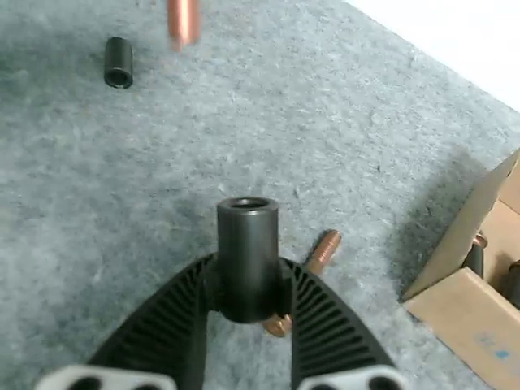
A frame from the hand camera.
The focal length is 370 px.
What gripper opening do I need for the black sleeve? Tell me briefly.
Width-wise, the black sleeve comes in at 0.020 m.
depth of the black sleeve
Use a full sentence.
The distance from the camera to the black sleeve comes out to 0.110 m.
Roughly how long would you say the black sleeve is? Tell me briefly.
The length of the black sleeve is about 0.039 m.
